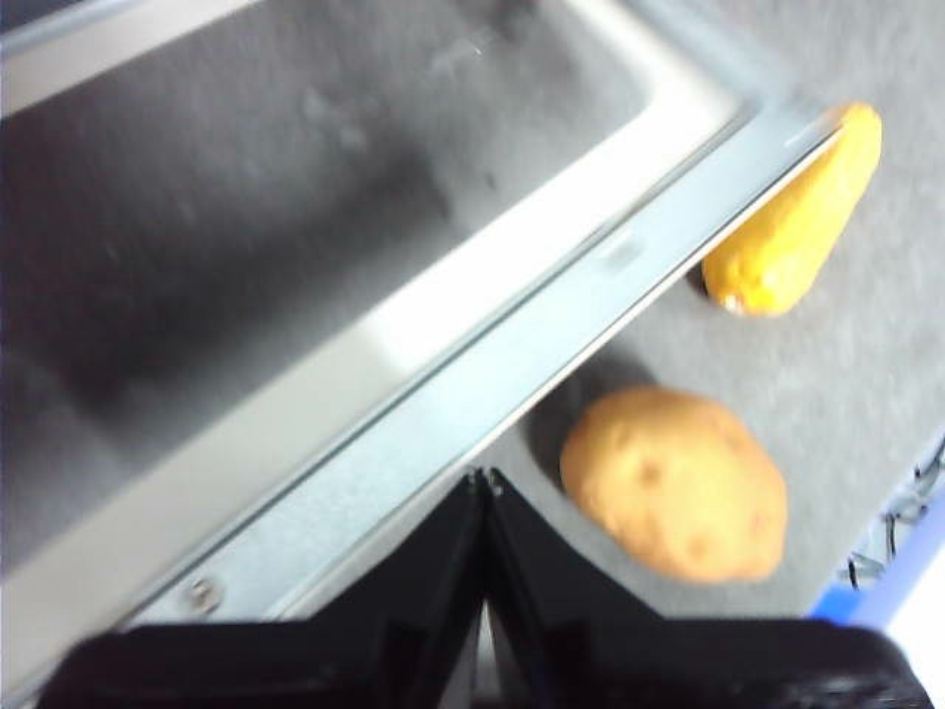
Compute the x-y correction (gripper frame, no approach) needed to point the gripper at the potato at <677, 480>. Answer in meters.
right 0.065 and down 0.049

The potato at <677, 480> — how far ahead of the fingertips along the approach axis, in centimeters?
9.4

